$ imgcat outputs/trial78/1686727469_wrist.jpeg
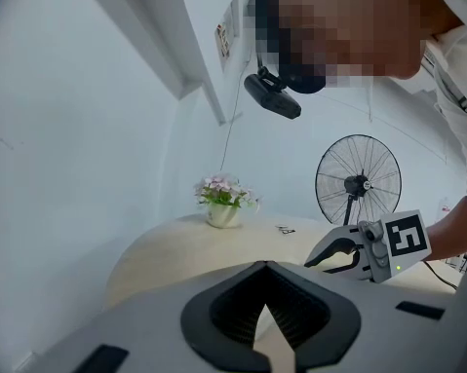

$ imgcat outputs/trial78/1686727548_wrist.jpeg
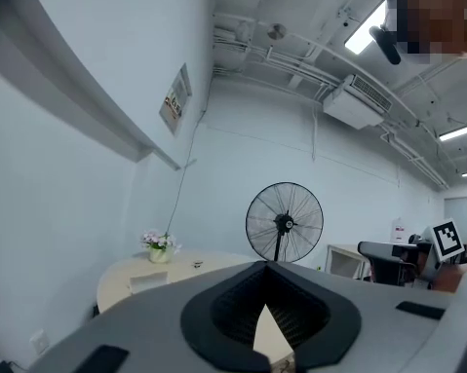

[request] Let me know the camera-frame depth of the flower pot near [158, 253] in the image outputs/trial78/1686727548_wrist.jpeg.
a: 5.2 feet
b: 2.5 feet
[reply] b
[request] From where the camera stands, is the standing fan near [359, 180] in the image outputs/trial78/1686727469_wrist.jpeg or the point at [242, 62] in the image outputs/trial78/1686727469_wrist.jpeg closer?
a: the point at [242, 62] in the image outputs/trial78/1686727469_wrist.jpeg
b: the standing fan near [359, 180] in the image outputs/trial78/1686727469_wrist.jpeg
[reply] b
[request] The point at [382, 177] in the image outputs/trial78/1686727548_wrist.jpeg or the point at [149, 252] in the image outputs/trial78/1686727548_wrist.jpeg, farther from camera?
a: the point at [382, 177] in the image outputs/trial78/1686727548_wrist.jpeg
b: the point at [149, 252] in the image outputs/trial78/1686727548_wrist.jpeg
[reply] a
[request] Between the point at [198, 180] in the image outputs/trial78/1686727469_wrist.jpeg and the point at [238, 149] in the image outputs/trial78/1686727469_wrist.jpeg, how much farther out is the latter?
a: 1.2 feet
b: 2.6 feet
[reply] a
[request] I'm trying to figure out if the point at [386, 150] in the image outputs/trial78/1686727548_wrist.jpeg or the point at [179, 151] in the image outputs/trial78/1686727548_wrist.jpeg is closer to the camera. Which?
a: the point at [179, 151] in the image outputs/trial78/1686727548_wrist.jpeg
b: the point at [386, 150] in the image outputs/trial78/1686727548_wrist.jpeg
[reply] a
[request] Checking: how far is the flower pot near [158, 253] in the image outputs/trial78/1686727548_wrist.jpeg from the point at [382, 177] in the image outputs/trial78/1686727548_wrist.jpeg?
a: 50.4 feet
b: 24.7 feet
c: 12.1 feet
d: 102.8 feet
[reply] c
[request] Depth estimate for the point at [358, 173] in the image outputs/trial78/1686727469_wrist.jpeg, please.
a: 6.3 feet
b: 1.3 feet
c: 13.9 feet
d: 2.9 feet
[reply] d
